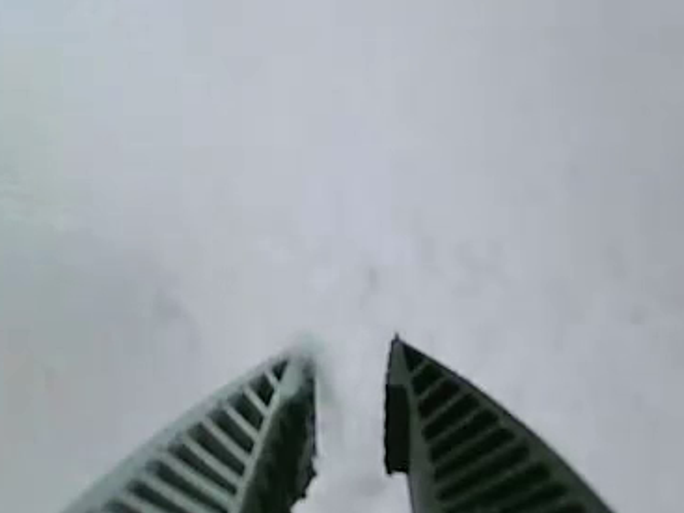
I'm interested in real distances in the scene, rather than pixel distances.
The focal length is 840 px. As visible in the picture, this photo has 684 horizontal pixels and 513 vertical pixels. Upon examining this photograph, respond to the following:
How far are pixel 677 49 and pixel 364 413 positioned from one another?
17.6 centimetres

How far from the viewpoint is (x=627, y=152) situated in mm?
294

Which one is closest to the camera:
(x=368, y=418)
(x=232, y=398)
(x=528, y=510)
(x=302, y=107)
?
(x=528, y=510)

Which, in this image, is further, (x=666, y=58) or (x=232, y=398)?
(x=666, y=58)

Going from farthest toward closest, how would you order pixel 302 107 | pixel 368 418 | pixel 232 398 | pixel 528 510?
pixel 302 107 → pixel 368 418 → pixel 232 398 → pixel 528 510

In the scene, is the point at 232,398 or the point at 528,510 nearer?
the point at 528,510

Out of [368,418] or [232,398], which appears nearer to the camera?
[232,398]

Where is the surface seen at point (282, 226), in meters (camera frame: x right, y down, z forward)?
(-0.021, -0.011, 0.299)

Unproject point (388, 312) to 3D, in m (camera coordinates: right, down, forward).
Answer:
(0.016, 0.019, 0.283)

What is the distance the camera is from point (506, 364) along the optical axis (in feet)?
0.890

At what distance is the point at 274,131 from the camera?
31.5 centimetres

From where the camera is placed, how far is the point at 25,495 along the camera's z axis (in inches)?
10.80

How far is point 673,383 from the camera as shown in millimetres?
263

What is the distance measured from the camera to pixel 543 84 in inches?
12.15

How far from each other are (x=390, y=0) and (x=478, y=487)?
0.264 metres

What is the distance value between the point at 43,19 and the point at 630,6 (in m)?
0.237

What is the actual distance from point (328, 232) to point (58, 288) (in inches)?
3.82

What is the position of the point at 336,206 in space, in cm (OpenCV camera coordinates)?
(-0.2, -1.8, 30.0)

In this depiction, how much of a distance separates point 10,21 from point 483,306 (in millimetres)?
229

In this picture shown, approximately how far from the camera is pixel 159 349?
0.287m

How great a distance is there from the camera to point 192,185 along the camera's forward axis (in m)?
0.310

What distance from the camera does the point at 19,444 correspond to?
0.281m

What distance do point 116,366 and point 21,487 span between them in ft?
0.151
